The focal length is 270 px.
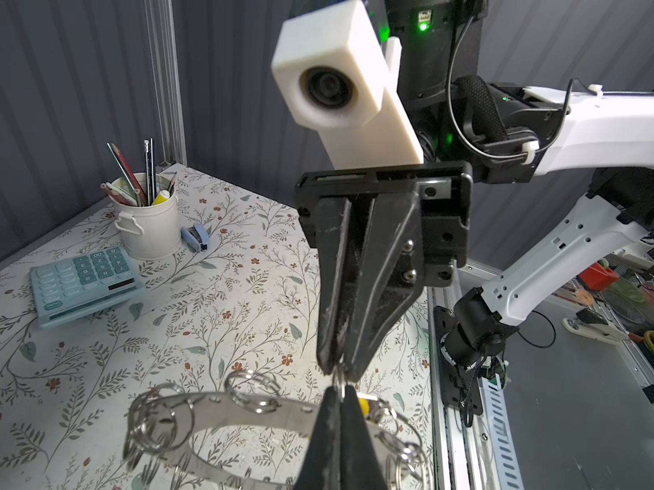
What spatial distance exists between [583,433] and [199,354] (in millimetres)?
677

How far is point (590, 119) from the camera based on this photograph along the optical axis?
0.219 meters

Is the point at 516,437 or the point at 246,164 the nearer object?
the point at 516,437

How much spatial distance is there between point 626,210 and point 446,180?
1.083 ft

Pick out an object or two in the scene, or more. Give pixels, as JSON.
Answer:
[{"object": "keyring", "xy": [208, 409]}]

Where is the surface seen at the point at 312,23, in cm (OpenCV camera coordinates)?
(-0.5, -6.8, 9.1)

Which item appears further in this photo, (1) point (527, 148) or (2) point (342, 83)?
(1) point (527, 148)

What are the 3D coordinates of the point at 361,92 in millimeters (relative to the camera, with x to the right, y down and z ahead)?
(13, -53, 102)

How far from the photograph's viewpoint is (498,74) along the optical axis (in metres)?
0.510

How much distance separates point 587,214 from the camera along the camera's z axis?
1.097 ft

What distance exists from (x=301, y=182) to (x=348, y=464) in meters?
0.141

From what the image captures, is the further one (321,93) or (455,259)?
(455,259)

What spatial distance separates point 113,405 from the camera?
356mm

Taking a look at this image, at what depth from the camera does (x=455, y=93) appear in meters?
0.193

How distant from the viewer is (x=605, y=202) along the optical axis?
1.052 feet

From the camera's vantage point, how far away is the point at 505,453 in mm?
421

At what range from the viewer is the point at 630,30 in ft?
1.428

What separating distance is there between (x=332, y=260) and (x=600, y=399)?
2.436 ft
